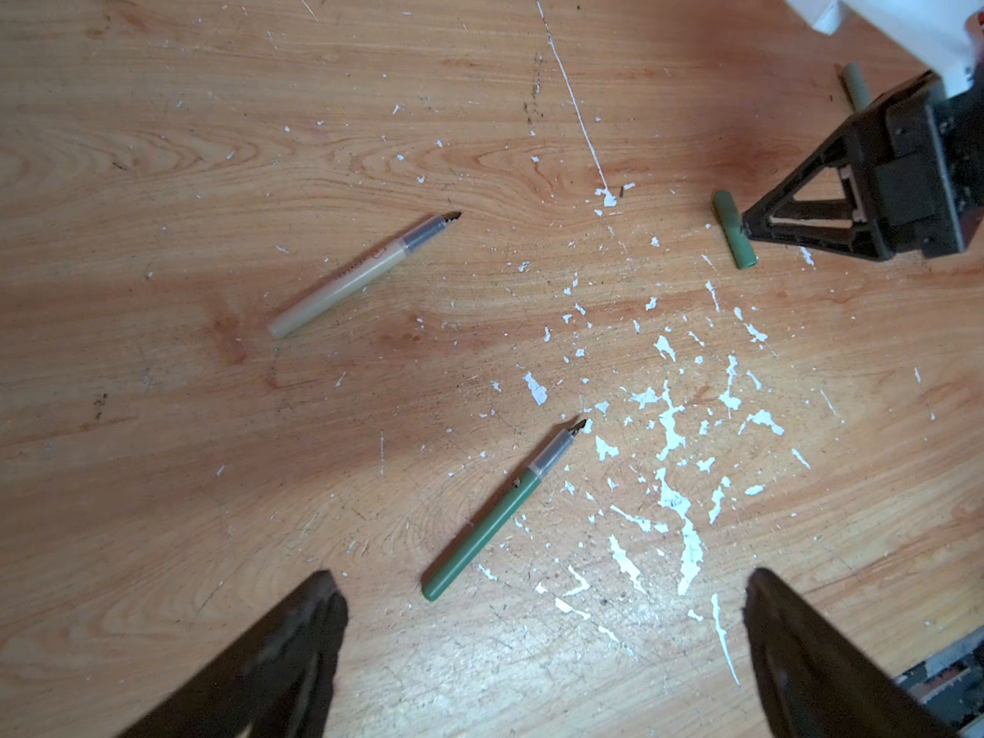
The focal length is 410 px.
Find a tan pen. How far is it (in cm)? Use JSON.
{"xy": [390, 254], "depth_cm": 23.4}
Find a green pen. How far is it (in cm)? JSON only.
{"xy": [547, 459], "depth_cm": 23.8}
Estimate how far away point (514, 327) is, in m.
0.256
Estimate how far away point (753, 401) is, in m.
0.295
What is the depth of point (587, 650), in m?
0.232
